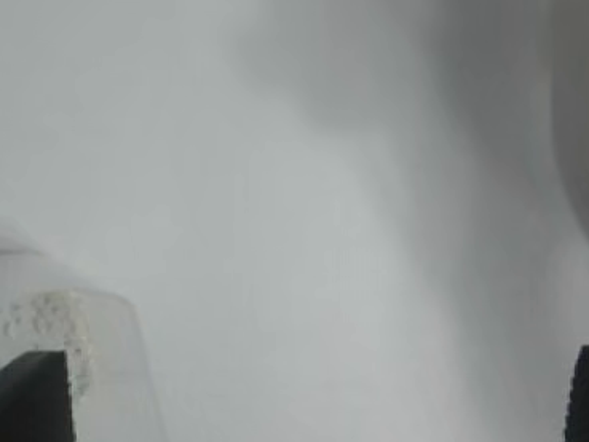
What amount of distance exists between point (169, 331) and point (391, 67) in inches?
5.25

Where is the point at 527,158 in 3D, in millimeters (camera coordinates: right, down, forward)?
(101, -27, 357)

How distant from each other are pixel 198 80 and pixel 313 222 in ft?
0.23

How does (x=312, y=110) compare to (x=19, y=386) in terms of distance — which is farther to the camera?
(x=312, y=110)

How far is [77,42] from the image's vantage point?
0.923 feet

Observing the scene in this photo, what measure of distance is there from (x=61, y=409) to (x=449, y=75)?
9.99 inches

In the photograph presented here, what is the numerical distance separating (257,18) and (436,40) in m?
0.08

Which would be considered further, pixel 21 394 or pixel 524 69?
pixel 524 69

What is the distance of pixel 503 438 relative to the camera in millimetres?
379

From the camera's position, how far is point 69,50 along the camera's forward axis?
28.1 cm

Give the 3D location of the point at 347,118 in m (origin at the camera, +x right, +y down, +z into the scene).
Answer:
(0.021, -0.040, 0.323)

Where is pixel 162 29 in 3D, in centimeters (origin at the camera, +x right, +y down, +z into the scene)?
(-4.6, -6.7, 29.2)

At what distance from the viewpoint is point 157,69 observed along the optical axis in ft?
0.96

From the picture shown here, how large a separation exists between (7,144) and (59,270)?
4.5cm

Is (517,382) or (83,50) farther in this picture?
(517,382)

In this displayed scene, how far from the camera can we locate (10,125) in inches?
10.88

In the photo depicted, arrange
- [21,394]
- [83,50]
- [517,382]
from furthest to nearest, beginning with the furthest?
[517,382] > [83,50] > [21,394]

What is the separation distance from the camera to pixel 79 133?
28.5cm

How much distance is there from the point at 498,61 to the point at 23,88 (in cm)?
19.0

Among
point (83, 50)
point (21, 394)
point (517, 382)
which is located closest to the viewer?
point (21, 394)

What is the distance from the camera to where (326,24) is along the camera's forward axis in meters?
0.32

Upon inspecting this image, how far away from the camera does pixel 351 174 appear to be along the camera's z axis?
32.5 cm

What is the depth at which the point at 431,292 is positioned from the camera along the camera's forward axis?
1.137 ft
